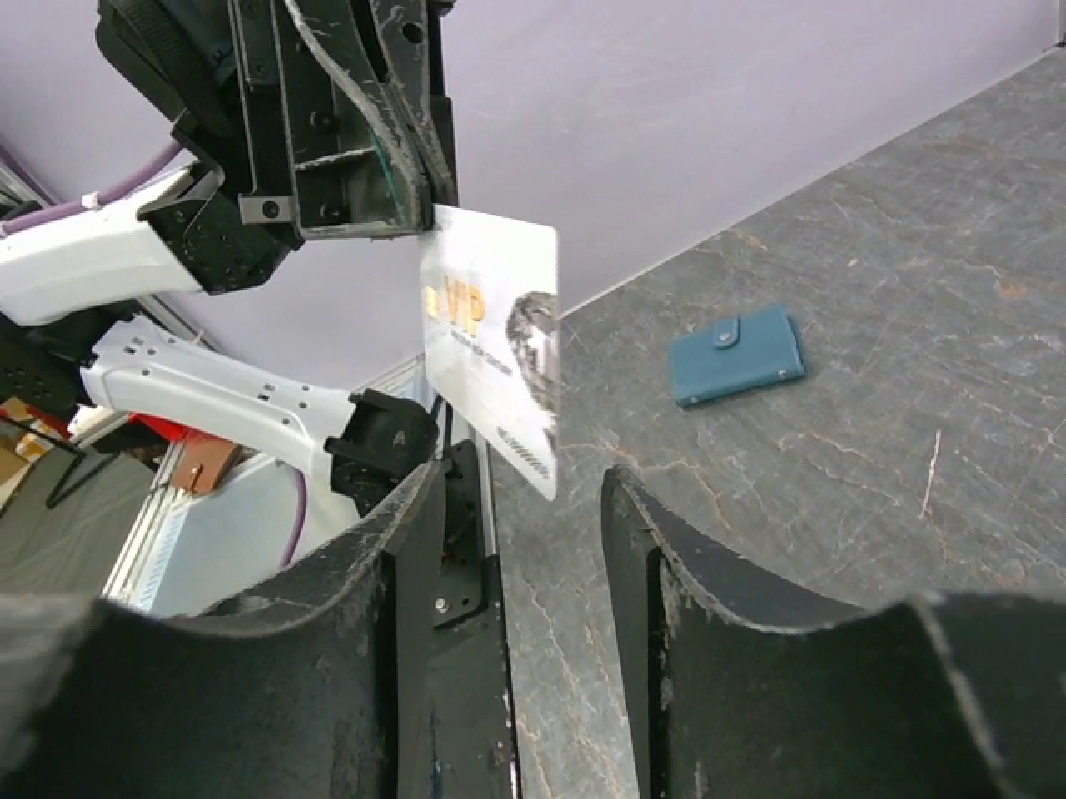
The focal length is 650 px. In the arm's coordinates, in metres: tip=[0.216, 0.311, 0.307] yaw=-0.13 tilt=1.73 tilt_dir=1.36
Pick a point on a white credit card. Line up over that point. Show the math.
White credit card: at (490, 267)
Spot straight below the gripper: (520, 478)
Gap right in the picture ≈ 0.013 m (measured parallel to the ground, though from here the point appears left of the landing spot)
Gap up in the picture ≈ 0.025 m
Picture right, in the arm's axes = (cos(yaw), sin(yaw)) = (cos(-0.13), sin(-0.13)) = (0.992, -0.130)
Picture up, in the arm's axes = (-sin(yaw), cos(yaw)) = (0.130, 0.992)
Move = gap right · picture right + gap up · picture up = 0.013 · (0.992, -0.130) + 0.025 · (0.130, 0.992) = (0.016, 0.023) m
Goal = tip + move = (0.216, 0.311) + (0.016, 0.023) = (0.232, 0.334) m
Distance to move = √(0.016² + 0.023²) = 0.028 m
Lined up to begin with (within 0.02 m)? 0.028 ≥ 0.02, so no
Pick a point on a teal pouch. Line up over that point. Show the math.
Teal pouch: at (750, 350)
Spot straight below the gripper: (520, 478)
Gap right in the picture ≈ 0.073 m
Gap up in the picture ≈ 0.329 m
Picture right, in the arm's axes = (cos(yaw), sin(yaw)) = (cos(-0.13), sin(-0.13)) = (0.992, -0.130)
Picture up, in the arm's axes = (-sin(yaw), cos(yaw)) = (0.130, 0.992)
Move = gap right · picture right + gap up · picture up = 0.073 · (0.992, -0.130) + 0.329 · (0.130, 0.992) = (0.115, 0.317) m
Goal = tip + move = (0.216, 0.311) + (0.115, 0.317) = (0.331, 0.628) m
Distance to move = √(0.115² + 0.317²) = 0.337 m
Lined up to begin with (within 0.02 m)? 0.337 ≥ 0.02, so no
